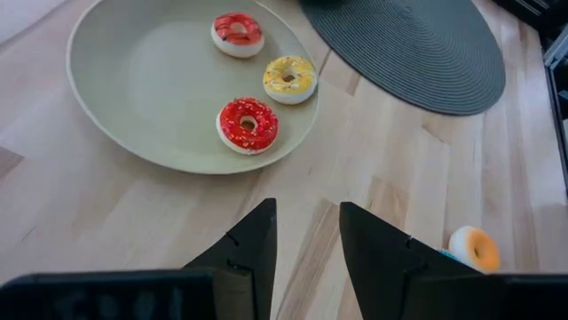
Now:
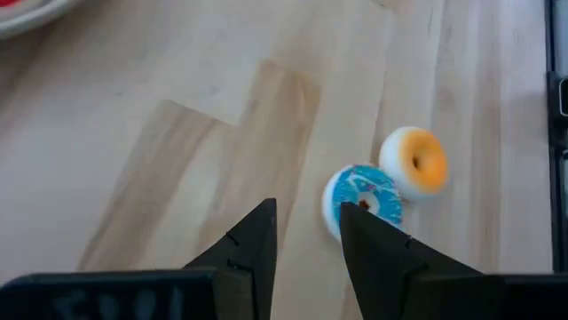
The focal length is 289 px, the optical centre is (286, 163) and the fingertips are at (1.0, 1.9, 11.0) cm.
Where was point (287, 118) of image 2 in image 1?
[389, 214]
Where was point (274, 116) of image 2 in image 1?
[382, 212]
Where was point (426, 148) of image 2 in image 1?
[483, 242]
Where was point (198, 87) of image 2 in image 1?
[339, 191]
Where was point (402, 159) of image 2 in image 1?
[467, 248]
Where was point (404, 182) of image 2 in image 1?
[470, 265]
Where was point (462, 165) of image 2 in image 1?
[508, 257]
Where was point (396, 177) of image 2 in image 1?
[463, 260]
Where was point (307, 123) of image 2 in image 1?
[401, 217]
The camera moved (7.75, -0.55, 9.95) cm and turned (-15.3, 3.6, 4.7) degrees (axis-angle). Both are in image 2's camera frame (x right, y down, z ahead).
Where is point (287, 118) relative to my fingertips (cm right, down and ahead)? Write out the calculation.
Match in image 1: (389, 214)
Lens distortion: small
With the camera's turn undone = (389, 214) rotated by (15.3, -3.6, -4.7) degrees = (369, 128)
Parallax in x = 369 − 287 = 82 px
Pixels from centre = 369 − 286 = 83 px
Depth = (focal length × move right − pixels from centre × move ahead) ÷ parallax = (289 × 7.75 − 83 × 9.95) ÷ 82 = (2239.75 − 825.85) ÷ 82 = 1413.9 ÷ 82 = 17.2 cm
Right of the camera = (x − centre x) × depth ÷ focal length = (287 − 286) × 17.2 ÷ 289 = 0.1 cm
Down from the camera = (y − centre y) × depth ÷ focal length = (118 − 163) × 17.2 ÷ 289 = -2.7 cm
From the fingertips = (right, down, depth) − fingertips = (0.1, -2.7, 17.2) − (1.0, 1.9, 11.0) = (-0.9, -4.6, 6.2) cm
If I closed now, would that point be between the fingertips? no
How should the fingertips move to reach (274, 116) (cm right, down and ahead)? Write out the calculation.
Match in image 1: (382, 212)
Lens distortion: small
With the camera's turn undone = (382, 212) rotated by (15.3, -3.6, -4.7) degrees = (362, 127)
Parallax in x = 362 − 274 = 88 px
Pixels from centre = 362 − 286 = 76 px
Depth = (focal length × move right − pixels from centre × move ahead) ÷ parallax = (289 × 7.75 − 76 × 9.95) ÷ 88 = (2239.75 − 756.2) ÷ 88 = 1483.55 ÷ 88 = 16.9 cm
Right of the camera = (x − centre x) × depth ÷ focal length = (274 − 286) × 16.9 ÷ 289 = -0.7 cm
Down from the camera = (y − centre y) × depth ÷ focal length = (116 − 163) × 16.9 ÷ 289 = -2.7 cm
From the fingertips = (right, down, depth) − fingertips = (-0.7, -2.7, 16.9) − (1.0, 1.9, 11.0) = (-1.7, -4.6, 5.9) cm
If I closed now, would that point be between the fingertips? no
